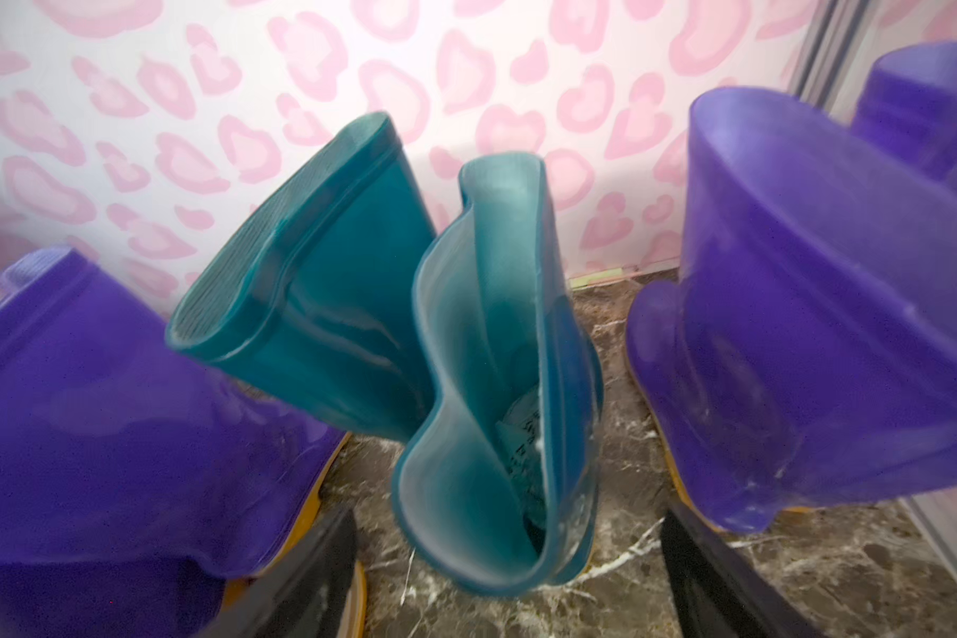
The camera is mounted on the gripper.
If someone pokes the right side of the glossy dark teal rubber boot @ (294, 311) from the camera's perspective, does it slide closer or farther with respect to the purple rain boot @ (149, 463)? Closer
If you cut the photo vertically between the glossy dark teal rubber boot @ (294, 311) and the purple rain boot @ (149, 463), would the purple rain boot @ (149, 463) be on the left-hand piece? Yes
